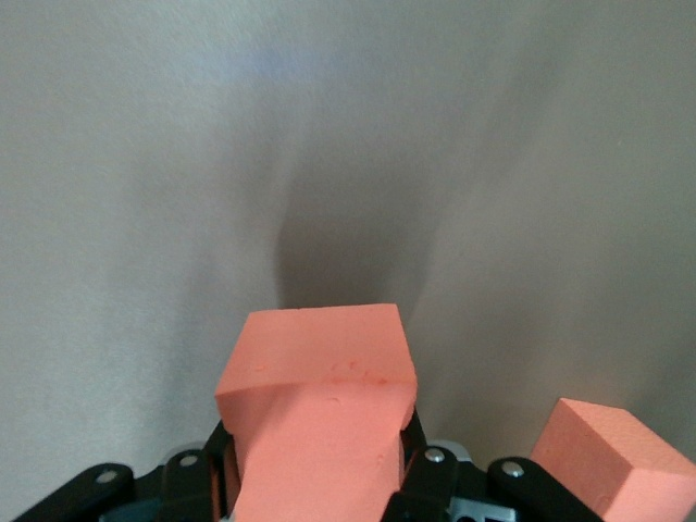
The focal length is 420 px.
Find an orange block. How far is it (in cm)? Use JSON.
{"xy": [315, 394], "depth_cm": 12.5}
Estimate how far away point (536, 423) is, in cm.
27.4
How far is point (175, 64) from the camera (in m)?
0.17
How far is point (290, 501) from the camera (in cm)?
13.5
